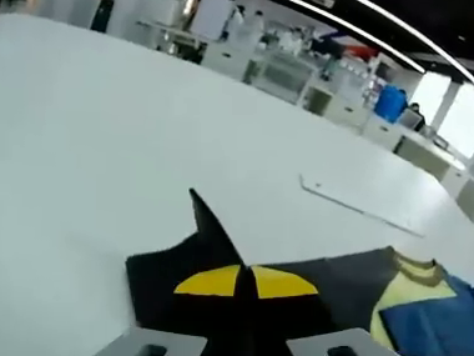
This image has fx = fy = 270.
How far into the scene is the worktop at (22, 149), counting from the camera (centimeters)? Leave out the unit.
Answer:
23.7
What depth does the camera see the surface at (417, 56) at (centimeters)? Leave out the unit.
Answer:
515.1
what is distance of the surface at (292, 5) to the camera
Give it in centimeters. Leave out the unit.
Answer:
558.6
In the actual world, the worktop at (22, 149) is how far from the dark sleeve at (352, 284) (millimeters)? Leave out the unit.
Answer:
417
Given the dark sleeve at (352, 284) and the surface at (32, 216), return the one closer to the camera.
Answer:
surface at (32, 216)
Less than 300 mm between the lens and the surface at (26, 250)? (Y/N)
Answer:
Y
